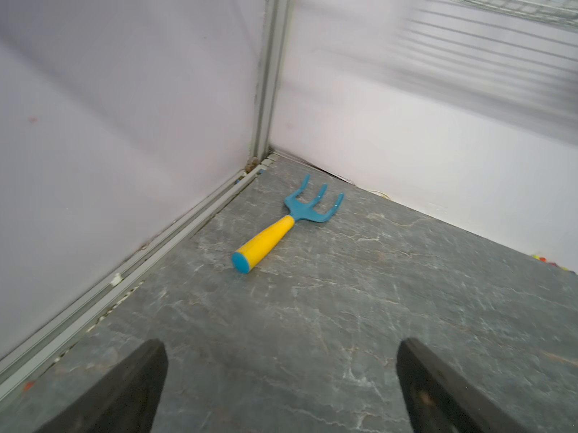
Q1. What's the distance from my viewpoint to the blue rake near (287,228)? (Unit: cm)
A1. I'd estimate 32.0 cm.

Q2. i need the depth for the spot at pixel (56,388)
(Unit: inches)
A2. Roughly 6.4 in.

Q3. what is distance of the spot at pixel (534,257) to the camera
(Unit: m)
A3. 0.447 m or so.

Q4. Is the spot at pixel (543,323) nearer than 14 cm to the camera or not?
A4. No.

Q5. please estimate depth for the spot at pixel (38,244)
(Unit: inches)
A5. 7.8 in.

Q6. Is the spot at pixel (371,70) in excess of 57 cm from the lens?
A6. No.

